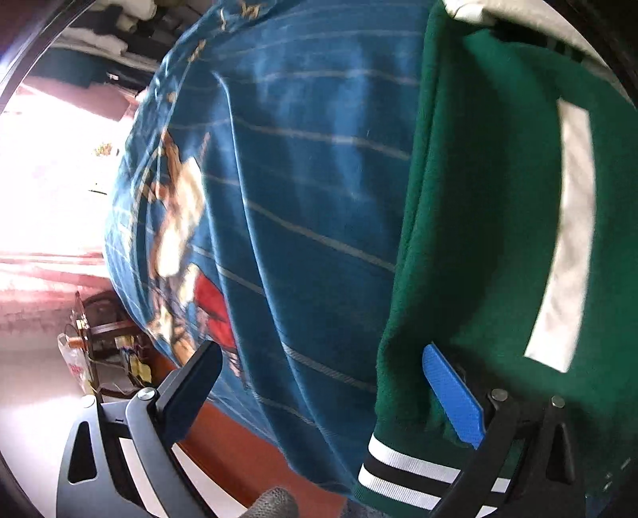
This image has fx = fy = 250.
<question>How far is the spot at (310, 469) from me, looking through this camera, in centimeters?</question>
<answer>13.0 cm or so.</answer>
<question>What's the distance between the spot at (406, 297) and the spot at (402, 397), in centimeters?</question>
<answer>About 4.9 cm, straight-line.</answer>
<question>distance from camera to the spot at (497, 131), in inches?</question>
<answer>Roughly 3.5 in from the viewpoint.</answer>
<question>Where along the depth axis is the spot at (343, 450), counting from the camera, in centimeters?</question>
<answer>The camera is 11.7 cm from the spot at (343, 450).</answer>
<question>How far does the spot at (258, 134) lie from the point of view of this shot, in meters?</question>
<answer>Somewhere near 0.167 m.</answer>
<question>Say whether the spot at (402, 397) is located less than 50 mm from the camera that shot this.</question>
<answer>No</answer>
